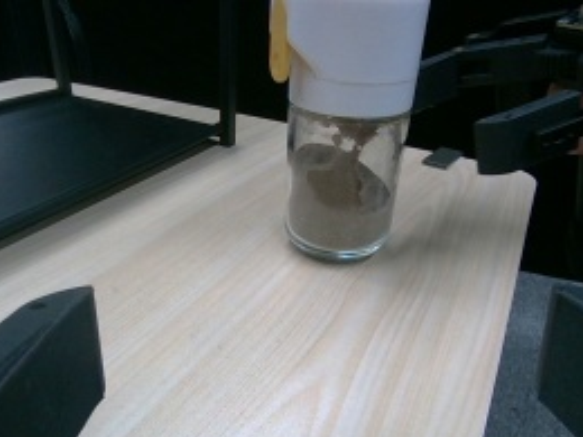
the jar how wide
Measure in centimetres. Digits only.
4.8
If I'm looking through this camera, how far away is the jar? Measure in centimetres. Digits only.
21.4
